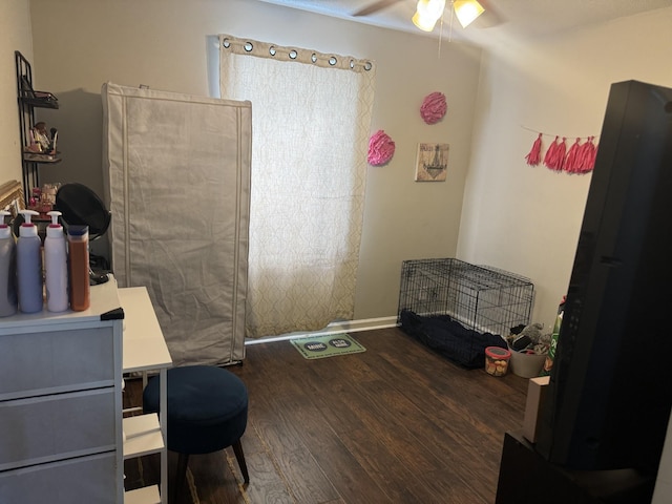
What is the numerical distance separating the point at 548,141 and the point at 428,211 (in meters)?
1.06

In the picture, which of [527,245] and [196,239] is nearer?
[196,239]

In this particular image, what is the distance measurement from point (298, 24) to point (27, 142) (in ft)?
5.95

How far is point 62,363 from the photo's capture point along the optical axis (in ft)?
4.29

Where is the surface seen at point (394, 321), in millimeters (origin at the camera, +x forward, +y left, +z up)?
(4074, -497, -596)

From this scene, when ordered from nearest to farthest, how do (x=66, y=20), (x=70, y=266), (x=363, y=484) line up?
1. (x=70, y=266)
2. (x=363, y=484)
3. (x=66, y=20)

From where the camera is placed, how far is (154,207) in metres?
2.68

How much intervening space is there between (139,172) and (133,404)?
1268 mm

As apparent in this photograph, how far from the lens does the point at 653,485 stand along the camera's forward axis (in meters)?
1.02

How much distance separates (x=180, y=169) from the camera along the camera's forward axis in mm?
2701

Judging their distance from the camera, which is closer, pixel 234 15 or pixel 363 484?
pixel 363 484

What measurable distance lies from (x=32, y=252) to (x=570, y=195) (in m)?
3.12

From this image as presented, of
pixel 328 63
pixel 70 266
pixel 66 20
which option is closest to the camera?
pixel 70 266

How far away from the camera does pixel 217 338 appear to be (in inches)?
118

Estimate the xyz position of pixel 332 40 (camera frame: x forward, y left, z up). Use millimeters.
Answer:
(3322, 26, 1471)

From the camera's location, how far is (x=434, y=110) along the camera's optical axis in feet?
12.3

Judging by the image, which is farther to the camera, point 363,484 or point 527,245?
point 527,245

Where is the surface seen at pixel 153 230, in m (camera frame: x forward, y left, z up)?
(2.70, 1.03, 0.12)

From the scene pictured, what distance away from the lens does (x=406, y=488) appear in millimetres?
2127

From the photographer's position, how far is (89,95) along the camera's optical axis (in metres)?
2.77

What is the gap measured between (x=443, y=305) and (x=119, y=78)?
9.90 feet

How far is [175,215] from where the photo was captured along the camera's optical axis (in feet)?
8.98

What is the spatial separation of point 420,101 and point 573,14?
3.84 ft
